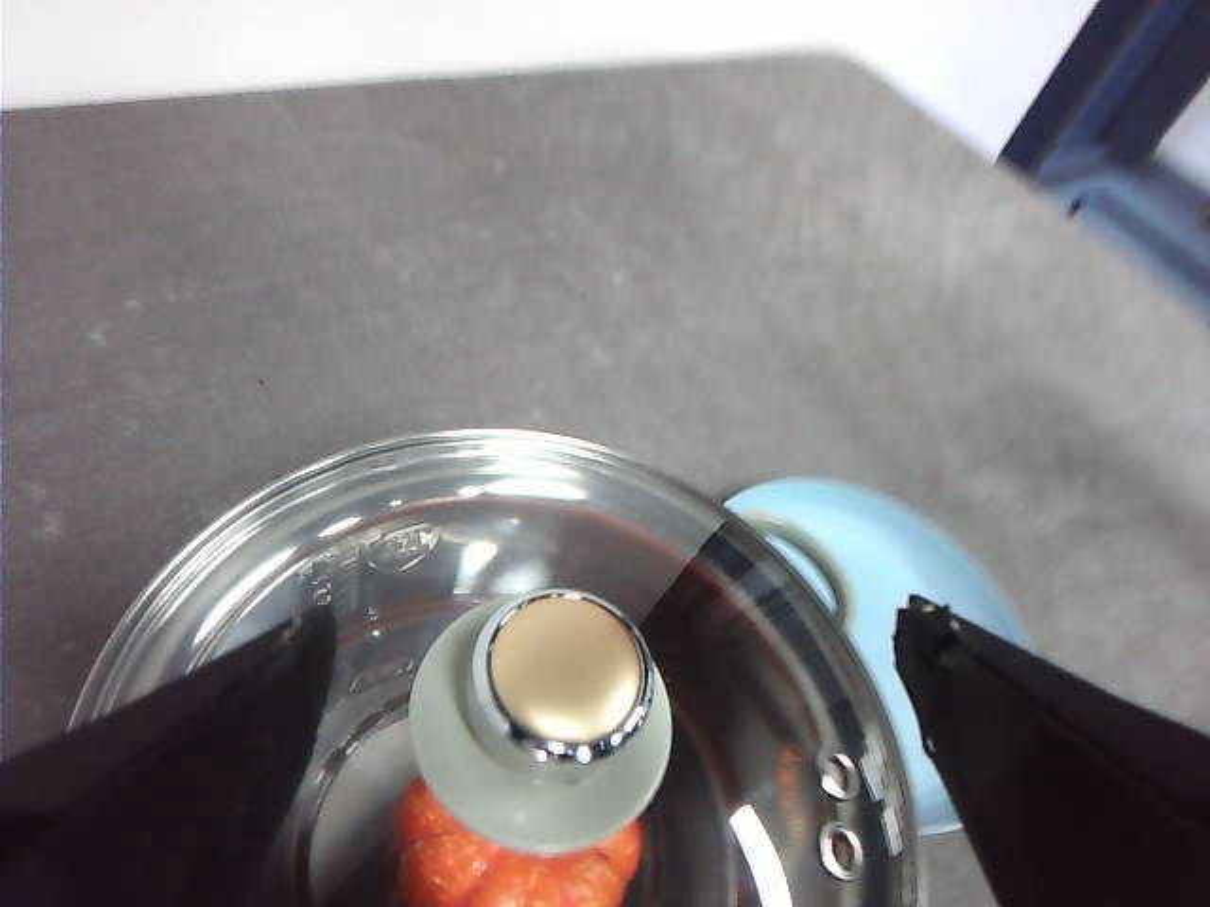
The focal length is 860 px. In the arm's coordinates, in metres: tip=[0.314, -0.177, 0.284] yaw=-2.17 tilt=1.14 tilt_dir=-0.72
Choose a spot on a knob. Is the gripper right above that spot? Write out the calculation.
Knob: pixel (562, 669)
Spot straight below the gripper: (516, 861)
Gap right in the image ≈ 0.005 m
Gap up in the image ≈ 0.036 m
Image right, in the arm's axes = (cos(yaw), sin(yaw)) = (cos(-2.17), sin(-2.17)) = (-0.564, -0.826)
Image up, in the arm's axes = (-sin(yaw), cos(yaw)) = (0.826, -0.564)
Move = gap right * image right + gap up * image up = 0.005 * (-0.564, -0.826) + 0.036 * (0.826, -0.564) = (0.027, -0.024) m
Target = tip + move = (0.314, -0.177) + (0.027, -0.024) = (0.341, -0.201) m
Length of the move = sqrt(0.027^2 + (-0.024)^2) = 0.036 m
Lined up (within 0.02 m)? 0.036 >= 0.02, so no
